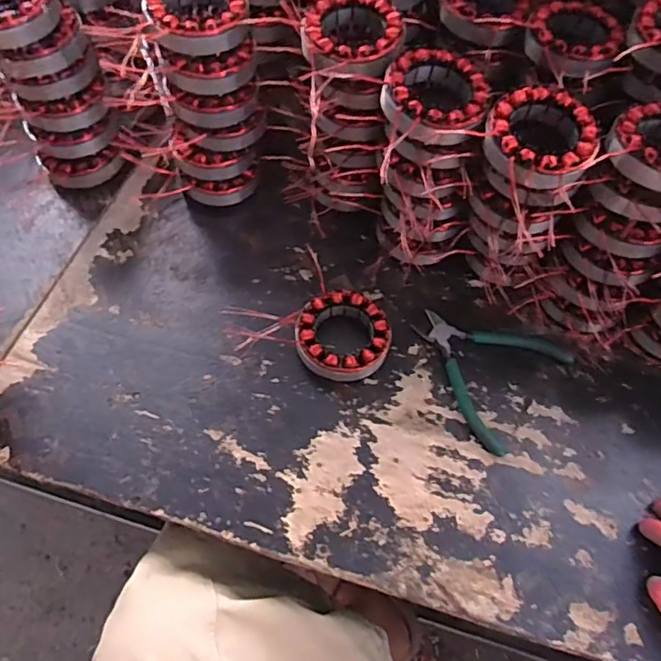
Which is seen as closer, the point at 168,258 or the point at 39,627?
the point at 168,258

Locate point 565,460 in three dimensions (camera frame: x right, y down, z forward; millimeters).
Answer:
(210, 116, 473)

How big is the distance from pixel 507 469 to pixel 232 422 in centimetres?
24.7

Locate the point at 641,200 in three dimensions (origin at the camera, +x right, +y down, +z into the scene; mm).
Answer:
(250, -104, 425)

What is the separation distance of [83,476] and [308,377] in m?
0.208

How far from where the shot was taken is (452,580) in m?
0.417

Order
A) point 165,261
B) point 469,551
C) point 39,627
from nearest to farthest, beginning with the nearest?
point 469,551, point 165,261, point 39,627

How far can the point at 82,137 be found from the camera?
563 mm

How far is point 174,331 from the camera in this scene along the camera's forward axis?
52.3cm

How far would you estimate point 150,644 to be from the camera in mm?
385

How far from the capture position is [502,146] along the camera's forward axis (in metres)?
0.413

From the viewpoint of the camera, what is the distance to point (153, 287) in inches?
21.48

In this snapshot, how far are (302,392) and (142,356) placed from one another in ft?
0.510

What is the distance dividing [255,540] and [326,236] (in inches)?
12.30

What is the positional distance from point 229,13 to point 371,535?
17.99 inches

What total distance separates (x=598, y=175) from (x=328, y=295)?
10.05 inches

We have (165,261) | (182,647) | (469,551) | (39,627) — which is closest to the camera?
(182,647)

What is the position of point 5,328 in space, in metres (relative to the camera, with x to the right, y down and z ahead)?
(-0.308, -0.002, 0.516)

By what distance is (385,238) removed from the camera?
56.7cm

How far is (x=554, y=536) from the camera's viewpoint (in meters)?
0.437

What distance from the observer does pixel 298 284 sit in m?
0.556

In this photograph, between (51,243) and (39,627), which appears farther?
(39,627)

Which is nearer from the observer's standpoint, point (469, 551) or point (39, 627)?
point (469, 551)
